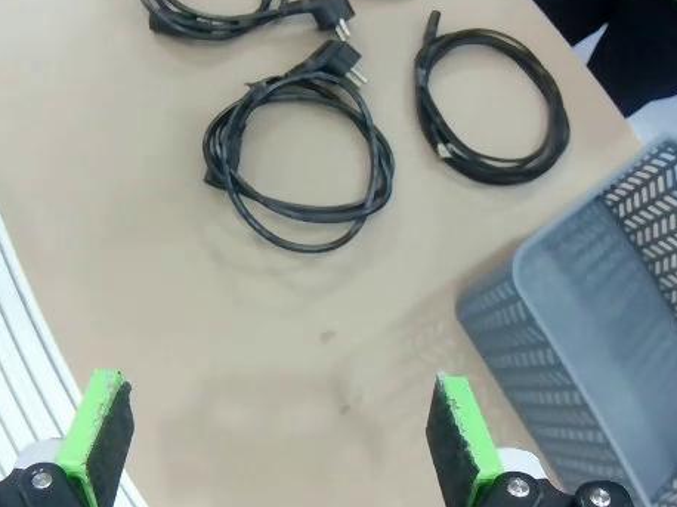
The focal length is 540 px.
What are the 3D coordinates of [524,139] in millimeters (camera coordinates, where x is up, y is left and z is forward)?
(110, -181, 495)

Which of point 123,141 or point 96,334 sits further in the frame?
point 123,141

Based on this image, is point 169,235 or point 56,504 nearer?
point 56,504

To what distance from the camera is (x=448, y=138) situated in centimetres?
46.0

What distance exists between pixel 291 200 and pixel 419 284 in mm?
126

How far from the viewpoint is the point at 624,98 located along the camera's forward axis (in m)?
0.870

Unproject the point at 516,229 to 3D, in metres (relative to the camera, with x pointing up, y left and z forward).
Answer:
(0.021, -0.161, 0.468)

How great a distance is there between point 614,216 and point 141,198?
0.441m

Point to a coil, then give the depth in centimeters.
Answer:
(297, 160), 45.2 centimeters

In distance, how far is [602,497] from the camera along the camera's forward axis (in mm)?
80

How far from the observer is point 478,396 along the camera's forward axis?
1.392ft

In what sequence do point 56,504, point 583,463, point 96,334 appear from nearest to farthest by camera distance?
point 56,504
point 583,463
point 96,334

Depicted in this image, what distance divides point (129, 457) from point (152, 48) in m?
0.360

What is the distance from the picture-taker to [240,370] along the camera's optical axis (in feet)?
1.315

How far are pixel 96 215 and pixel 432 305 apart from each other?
28.7 cm

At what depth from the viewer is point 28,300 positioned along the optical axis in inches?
20.37

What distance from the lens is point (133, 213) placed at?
41.8 cm

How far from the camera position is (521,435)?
421mm
